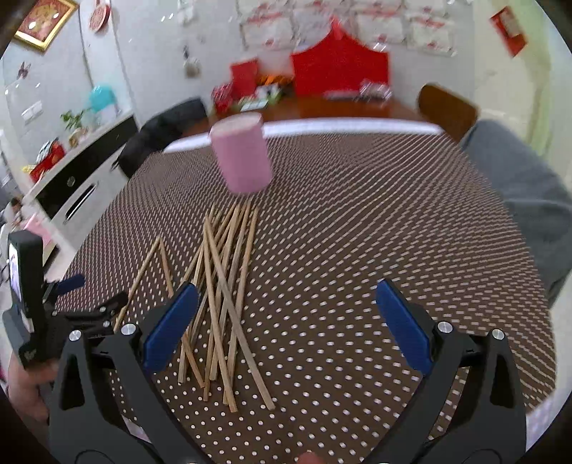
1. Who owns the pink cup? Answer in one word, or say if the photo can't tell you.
Unknown
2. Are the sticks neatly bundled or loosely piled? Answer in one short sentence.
The sticks are loosely piled, with some crossing over others.
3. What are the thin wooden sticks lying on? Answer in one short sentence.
They are lying on a dark tablecloth with white dots.
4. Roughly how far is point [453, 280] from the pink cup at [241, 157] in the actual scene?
32.6 centimetres.
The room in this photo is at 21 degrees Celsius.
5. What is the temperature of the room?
21 degrees Celsius
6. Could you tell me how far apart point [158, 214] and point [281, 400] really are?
35.4 centimetres.
